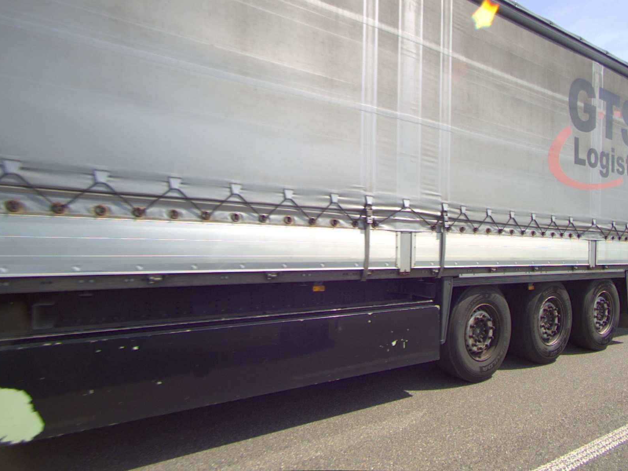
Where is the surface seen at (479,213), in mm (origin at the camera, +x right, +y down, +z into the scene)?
(1729, -222, 3971)

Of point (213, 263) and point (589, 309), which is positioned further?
point (589, 309)

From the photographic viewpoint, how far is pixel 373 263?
10.8 feet

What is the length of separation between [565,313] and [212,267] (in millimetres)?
4652

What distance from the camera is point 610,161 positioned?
5.29 metres

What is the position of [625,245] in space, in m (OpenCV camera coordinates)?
(4.67, 0.14, 5.60)

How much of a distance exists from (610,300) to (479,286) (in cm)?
283

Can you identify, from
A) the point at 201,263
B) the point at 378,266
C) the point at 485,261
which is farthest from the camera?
the point at 485,261

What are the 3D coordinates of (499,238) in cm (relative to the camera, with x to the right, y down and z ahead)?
(202, 3, 412)

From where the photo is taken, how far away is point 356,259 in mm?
3235

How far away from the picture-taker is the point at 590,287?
5.09 m

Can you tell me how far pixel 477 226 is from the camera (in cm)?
388

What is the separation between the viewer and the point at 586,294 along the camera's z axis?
5295 millimetres

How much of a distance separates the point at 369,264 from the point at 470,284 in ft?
6.38

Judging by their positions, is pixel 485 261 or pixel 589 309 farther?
pixel 589 309

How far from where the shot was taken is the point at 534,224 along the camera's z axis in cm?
448

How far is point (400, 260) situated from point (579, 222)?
3.00 m

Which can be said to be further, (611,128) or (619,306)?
(619,306)

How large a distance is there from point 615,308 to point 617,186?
1764 millimetres

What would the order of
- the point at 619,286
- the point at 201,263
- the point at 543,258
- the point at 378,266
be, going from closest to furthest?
the point at 201,263
the point at 378,266
the point at 543,258
the point at 619,286

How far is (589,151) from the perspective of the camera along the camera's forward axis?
195 inches

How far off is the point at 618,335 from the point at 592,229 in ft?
6.46

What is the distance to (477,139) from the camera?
3841 mm
